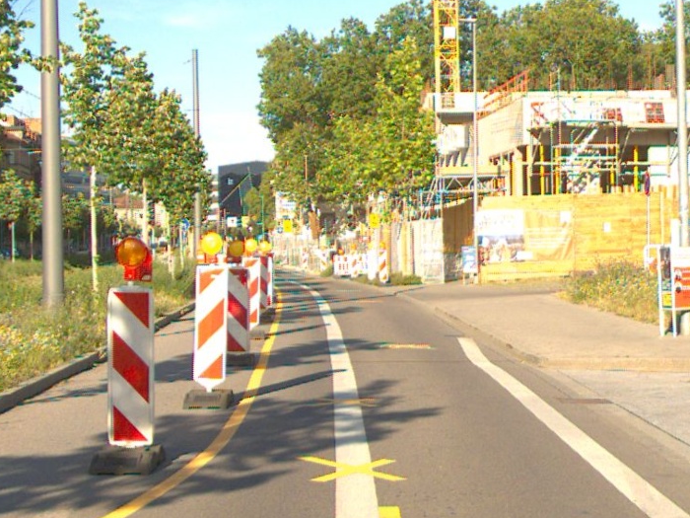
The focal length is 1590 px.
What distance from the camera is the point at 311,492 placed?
9905 millimetres

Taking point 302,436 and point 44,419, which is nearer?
point 302,436

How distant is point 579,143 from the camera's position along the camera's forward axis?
71.2m

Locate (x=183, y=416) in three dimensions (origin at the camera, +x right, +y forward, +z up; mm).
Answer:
(-1393, 14184, -1313)

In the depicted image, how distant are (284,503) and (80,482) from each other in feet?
5.54

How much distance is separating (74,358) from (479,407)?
6.56m

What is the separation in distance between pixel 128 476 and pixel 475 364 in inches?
379

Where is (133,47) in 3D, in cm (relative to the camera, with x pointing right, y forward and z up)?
(-435, 3369, 417)

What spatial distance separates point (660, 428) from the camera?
13105 millimetres

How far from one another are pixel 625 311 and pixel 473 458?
18264mm

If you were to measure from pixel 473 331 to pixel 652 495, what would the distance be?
1829 centimetres

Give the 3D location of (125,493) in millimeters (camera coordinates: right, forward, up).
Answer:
(-1316, 9870, -1352)

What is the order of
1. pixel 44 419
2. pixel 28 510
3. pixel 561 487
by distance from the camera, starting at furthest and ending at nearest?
pixel 44 419 > pixel 561 487 > pixel 28 510

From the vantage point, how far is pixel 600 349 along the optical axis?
20.3 m

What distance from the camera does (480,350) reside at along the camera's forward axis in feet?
75.0

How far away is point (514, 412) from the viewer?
14.4m

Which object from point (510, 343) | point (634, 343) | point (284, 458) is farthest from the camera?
point (510, 343)

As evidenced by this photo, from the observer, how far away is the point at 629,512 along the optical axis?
9037 mm

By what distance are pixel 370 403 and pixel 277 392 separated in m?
1.42

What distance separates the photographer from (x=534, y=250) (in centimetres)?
5387

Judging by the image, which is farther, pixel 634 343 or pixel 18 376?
pixel 634 343

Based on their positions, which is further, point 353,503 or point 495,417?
point 495,417

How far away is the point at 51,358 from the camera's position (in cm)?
1942
